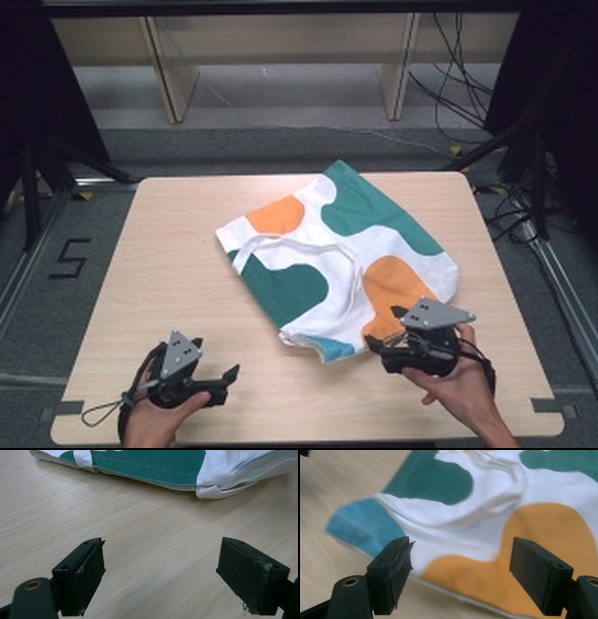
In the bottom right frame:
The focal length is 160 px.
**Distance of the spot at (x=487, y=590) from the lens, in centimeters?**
It's roughly 17.5 cm from the lens.

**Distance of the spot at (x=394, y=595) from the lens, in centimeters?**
It's roughly 7.0 cm from the lens.

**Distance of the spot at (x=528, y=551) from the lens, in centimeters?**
It's roughly 8.6 cm from the lens.

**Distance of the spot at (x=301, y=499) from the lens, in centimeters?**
It's roughly 24.7 cm from the lens.

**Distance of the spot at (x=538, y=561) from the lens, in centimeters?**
It's roughly 7.8 cm from the lens.

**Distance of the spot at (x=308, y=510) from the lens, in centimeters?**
It's roughly 23.6 cm from the lens.

